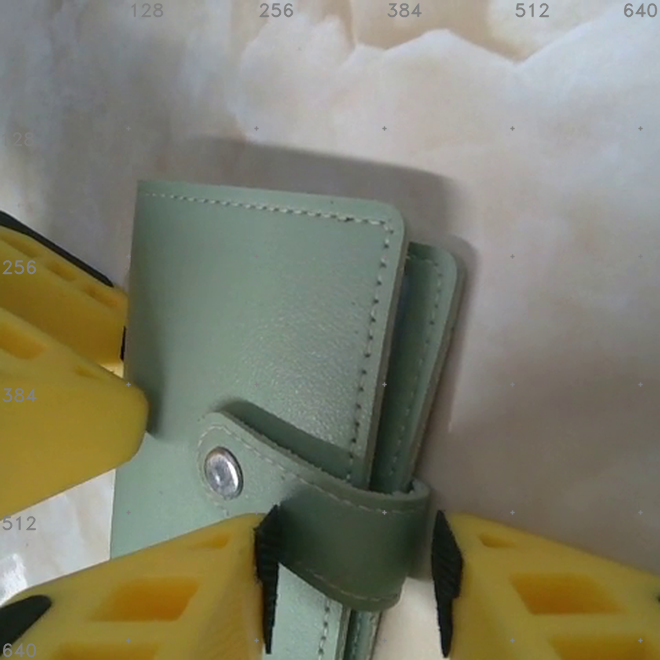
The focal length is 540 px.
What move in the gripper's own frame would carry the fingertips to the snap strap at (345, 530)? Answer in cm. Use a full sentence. The three-part move needed to put the fingertips on the snap strap at (345, 530) is 0.2 cm to the left, 0.6 cm up and 0.4 cm back.
